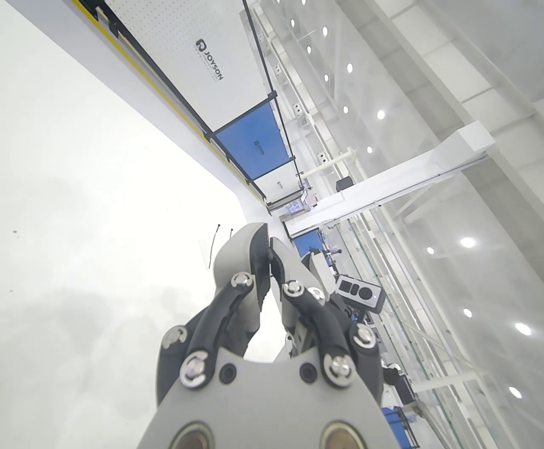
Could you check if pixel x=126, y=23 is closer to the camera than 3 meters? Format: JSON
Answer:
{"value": true}
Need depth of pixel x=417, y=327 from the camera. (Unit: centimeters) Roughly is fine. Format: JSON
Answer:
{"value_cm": 449}
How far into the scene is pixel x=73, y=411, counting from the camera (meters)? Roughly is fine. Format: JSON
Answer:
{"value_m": 0.14}
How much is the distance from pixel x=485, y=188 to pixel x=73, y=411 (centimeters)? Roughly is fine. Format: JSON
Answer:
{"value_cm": 392}
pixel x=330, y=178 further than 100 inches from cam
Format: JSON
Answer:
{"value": true}
